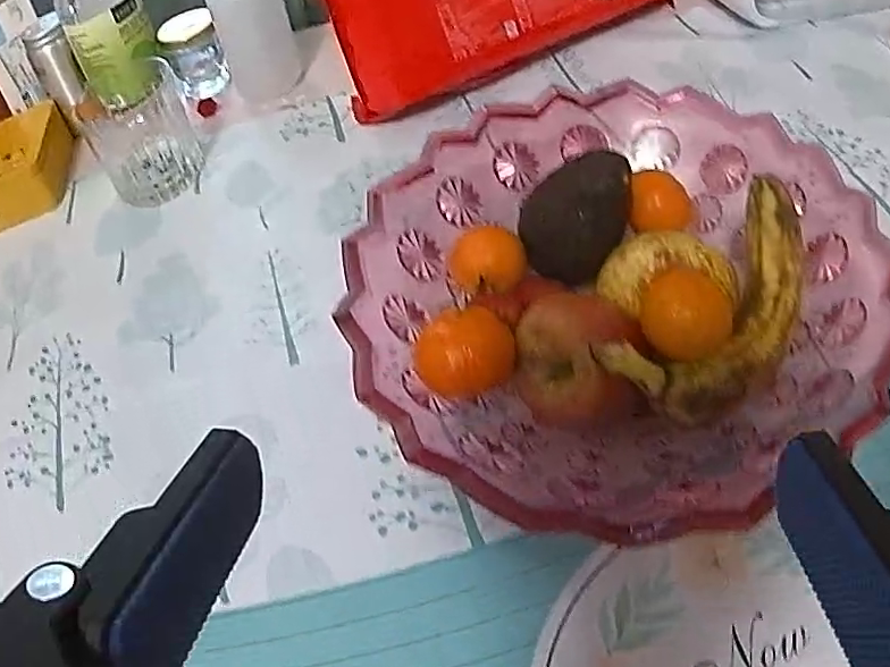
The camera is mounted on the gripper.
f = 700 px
### In a smallest-to-largest lineup, would putting the fruit bowl at (630,482) after the small orange fruit at (687,313) be a mistake?
no

### If you rescaled a life-size picture of the fruit bowl at (630,482) to the real size of the small orange fruit at (687,313), would it get bigger?
no

### If I pad the canvas so the small orange fruit at (687,313) ends up centred, which side needs no padding, left or right?
left

